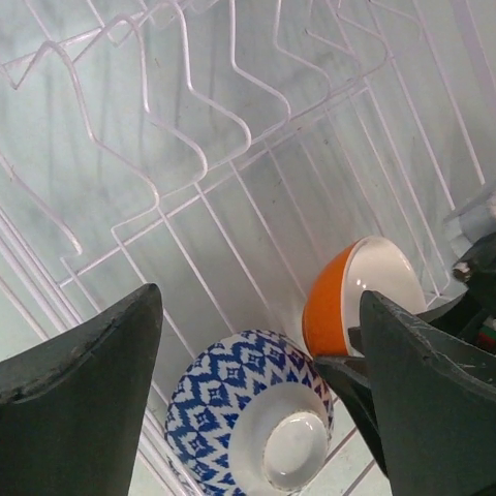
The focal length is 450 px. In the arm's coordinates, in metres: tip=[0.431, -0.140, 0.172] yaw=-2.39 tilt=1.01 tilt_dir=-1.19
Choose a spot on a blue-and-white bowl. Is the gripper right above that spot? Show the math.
Blue-and-white bowl: at (237, 397)
Going straight down, the gripper lands at: (138, 283)
Offset right in the picture: about 0.041 m
Offset up in the picture: about -0.064 m
Picture right, in the arm's axes = (cos(yaw), sin(yaw)) = (cos(-2.39), sin(-2.39)) = (-0.731, -0.683)
Picture up, in the arm's axes = (-sin(yaw), cos(yaw)) = (0.683, -0.731)
Move = offset right * picture right + offset up * picture up = 0.041 * (-0.731, -0.683) + (-0.064) * (0.683, -0.731) = (-0.074, 0.019) m
Target = tip + move = (0.431, -0.140) + (-0.074, 0.019) = (0.357, -0.121) m
Length of the move = sqrt((-0.074)^2 + 0.019^2) = 0.076 m
Lined up (within 0.02 m)? 0.076 >= 0.02, so no
